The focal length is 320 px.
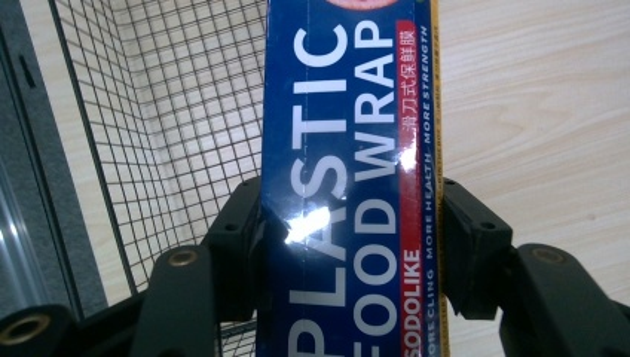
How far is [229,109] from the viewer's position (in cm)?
26.3

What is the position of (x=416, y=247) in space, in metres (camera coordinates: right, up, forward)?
(0.024, -0.016, 0.075)

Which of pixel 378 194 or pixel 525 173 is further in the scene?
pixel 525 173

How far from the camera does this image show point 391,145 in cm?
7.8

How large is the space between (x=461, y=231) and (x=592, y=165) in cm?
27.4

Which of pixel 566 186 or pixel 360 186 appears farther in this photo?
pixel 566 186

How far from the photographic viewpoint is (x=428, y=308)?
7.4 cm

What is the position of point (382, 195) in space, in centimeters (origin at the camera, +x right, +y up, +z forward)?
(1.6, -0.4, 7.7)

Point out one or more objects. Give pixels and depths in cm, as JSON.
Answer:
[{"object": "box", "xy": [349, 179], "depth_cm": 7.8}]

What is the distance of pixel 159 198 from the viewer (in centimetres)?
26.3

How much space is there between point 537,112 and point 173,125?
300 mm

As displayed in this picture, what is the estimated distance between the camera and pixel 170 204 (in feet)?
0.862

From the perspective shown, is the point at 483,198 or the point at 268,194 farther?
the point at 483,198

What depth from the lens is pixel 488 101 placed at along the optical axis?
0.265 metres

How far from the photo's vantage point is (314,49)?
8.3 cm

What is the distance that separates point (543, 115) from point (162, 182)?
318 mm

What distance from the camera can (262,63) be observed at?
263 millimetres

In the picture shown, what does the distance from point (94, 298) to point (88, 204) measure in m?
0.848
